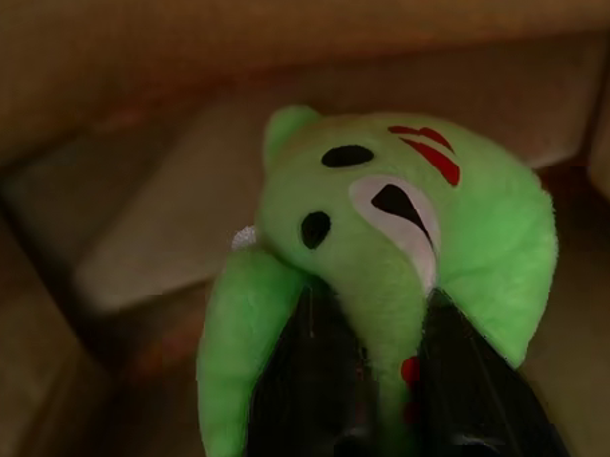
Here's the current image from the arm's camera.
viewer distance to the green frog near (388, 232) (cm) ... 8
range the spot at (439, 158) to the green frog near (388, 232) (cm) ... 4
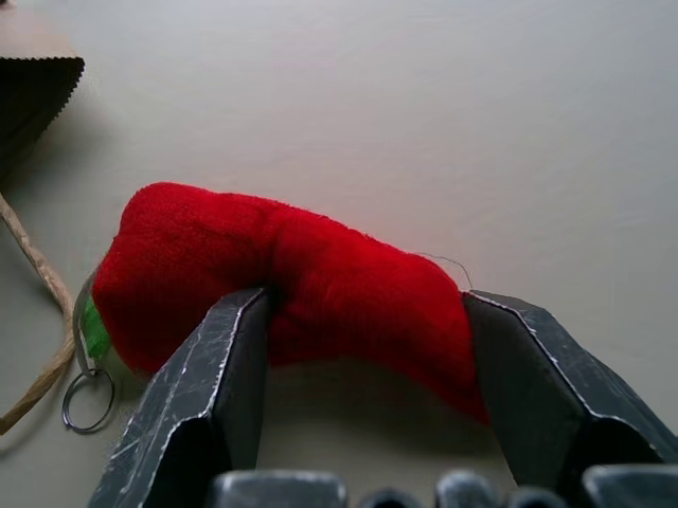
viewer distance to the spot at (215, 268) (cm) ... 9
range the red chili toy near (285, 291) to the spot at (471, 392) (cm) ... 5
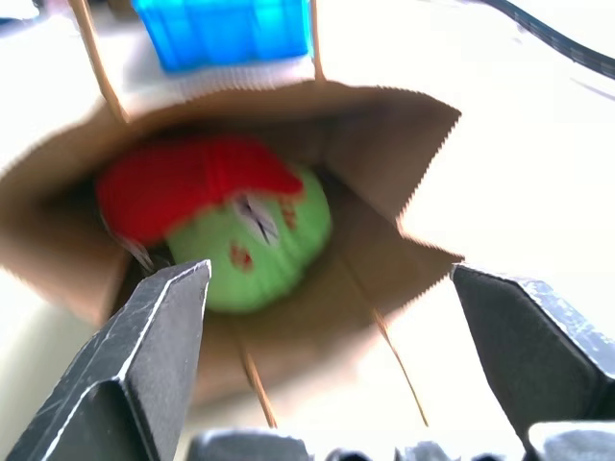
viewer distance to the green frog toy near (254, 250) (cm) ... 19
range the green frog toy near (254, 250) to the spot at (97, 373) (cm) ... 14
